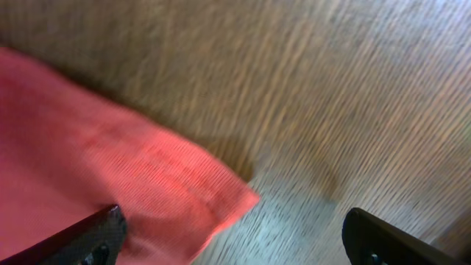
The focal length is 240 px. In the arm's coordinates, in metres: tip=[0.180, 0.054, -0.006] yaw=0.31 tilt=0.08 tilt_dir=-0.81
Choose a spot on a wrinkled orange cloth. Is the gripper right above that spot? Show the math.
Wrinkled orange cloth: at (89, 157)
Going straight down, the gripper lands at: (232, 217)
Error right in the picture ≈ -0.048 m
Error up in the picture ≈ 0.029 m
Picture right, in the arm's axes = (cos(yaw), sin(yaw)) = (cos(0.31), sin(0.31)) = (0.952, 0.305)
Picture up, in the arm's axes = (-sin(yaw), cos(yaw)) = (-0.305, 0.952)
Move = error right · picture right + error up · picture up = -0.048 · (0.952, 0.305) + 0.029 · (-0.305, 0.952) = (-0.055, 0.013) m
Target = tip + move = (0.180, 0.054) + (-0.055, 0.013) = (0.125, 0.067) m
Length of the move = √((-0.055)² + 0.013²) = 0.057 m
Lined up (within 0.02 m)? 0.057 ≥ 0.02, so no
